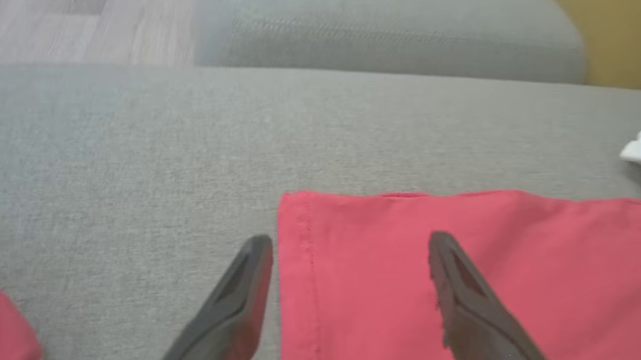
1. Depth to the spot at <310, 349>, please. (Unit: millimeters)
172 mm.
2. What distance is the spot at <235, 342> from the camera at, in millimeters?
75 mm.
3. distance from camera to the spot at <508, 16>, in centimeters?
55.1 cm.
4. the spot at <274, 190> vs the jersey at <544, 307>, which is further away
The spot at <274, 190>.
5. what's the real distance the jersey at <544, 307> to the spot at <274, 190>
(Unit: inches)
6.4 in.
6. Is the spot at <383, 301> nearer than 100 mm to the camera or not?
No.
